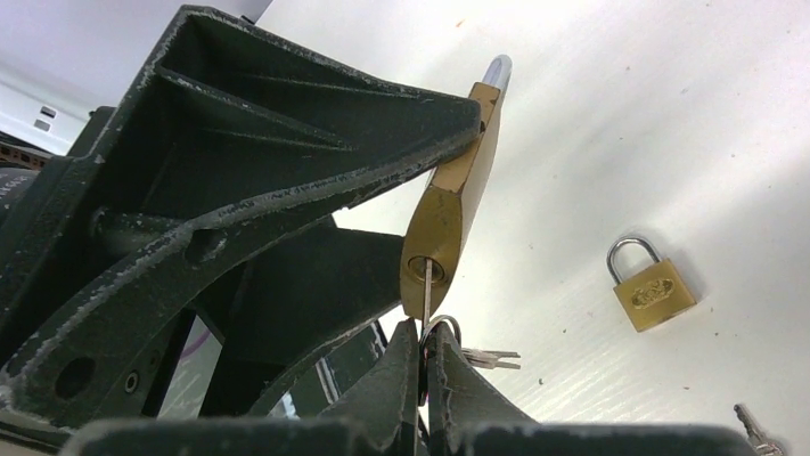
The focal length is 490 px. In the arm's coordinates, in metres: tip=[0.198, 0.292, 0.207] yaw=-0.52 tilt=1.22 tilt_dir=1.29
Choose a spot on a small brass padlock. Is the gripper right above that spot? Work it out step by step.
Small brass padlock: at (655, 296)
Spot straight below the gripper: (604, 369)
Error right in the picture ≈ 0.037 m
Error up in the picture ≈ 0.041 m
Picture right, in the arm's axes = (cos(yaw), sin(yaw)) = (cos(-0.52), sin(-0.52)) = (0.868, -0.497)
Picture up, in the arm's axes = (-sin(yaw), cos(yaw)) = (0.497, 0.868)
Move = error right × picture right + error up × picture up = 0.037 × (0.868, -0.497) + 0.041 × (0.497, 0.868) = (0.052, 0.017) m
Goal = tip + move = (0.198, 0.292) + (0.052, 0.017) = (0.250, 0.309) m
Length of the move = √(0.052² + 0.017²) = 0.055 m
Lined up (within 0.02 m)? 0.055 ≥ 0.02, so no
